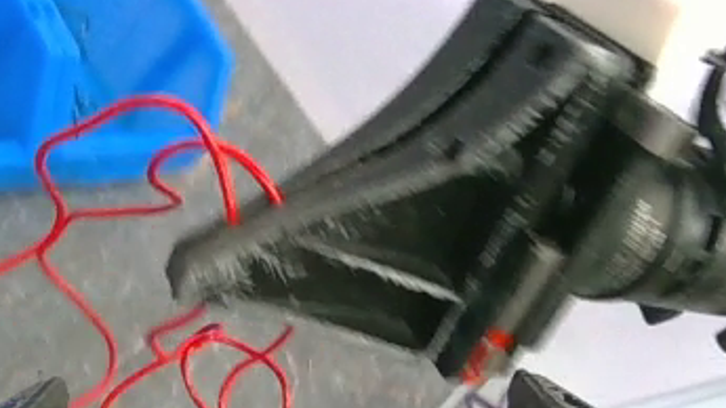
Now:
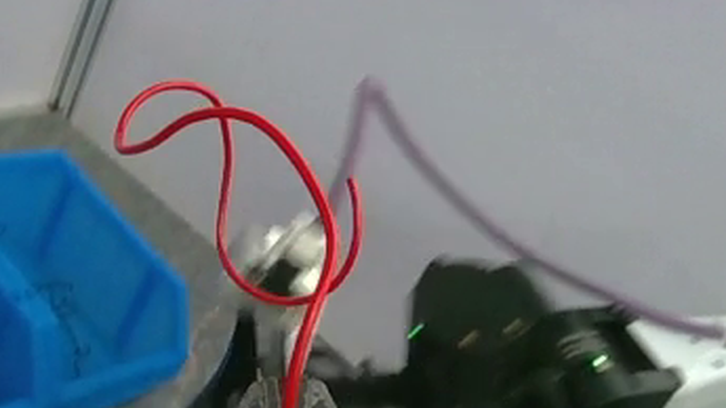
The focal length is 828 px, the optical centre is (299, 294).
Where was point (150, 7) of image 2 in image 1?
out of view
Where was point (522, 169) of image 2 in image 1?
hidden
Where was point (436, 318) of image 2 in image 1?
moved
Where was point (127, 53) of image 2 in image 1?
out of view
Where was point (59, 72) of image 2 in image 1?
out of view
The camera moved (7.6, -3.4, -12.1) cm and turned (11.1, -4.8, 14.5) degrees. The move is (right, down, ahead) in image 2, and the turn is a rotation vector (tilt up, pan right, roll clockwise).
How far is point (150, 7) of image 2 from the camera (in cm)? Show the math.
Same point in image 1: out of view, so can't triangulate
Estimated depth ≈ 100.7 cm
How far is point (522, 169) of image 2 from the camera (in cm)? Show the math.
Same point in image 1: hidden, so can't triangulate
Estimated depth ≈ 83.9 cm
